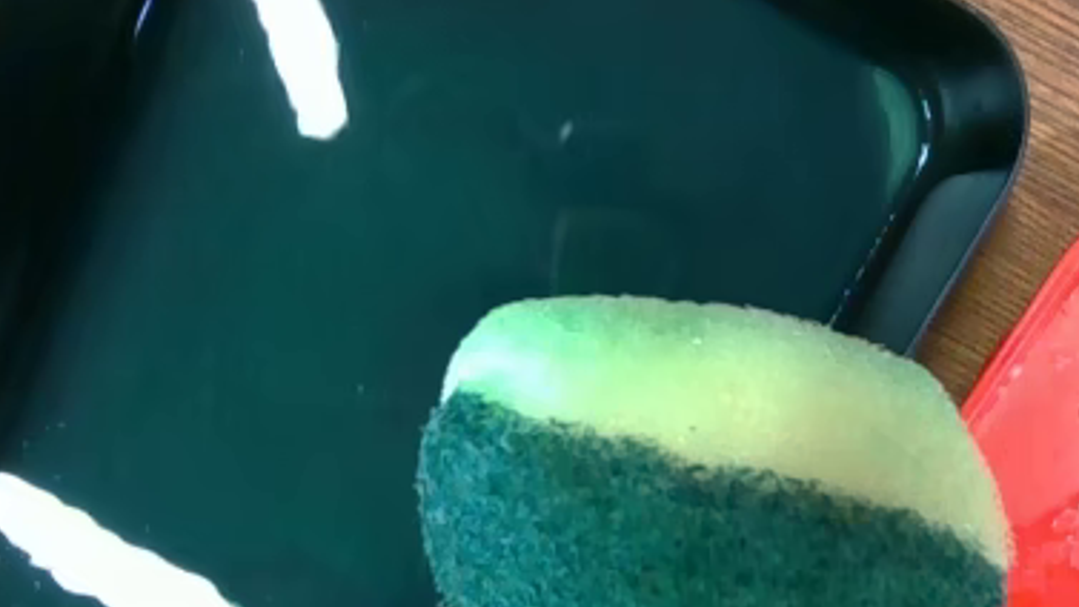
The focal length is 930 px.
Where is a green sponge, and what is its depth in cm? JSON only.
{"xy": [708, 493], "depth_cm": 7.5}
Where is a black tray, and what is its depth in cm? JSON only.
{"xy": [682, 110], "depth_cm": 21.4}
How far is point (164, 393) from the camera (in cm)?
22.3
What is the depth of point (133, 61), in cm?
20.5
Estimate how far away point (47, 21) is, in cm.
18.2
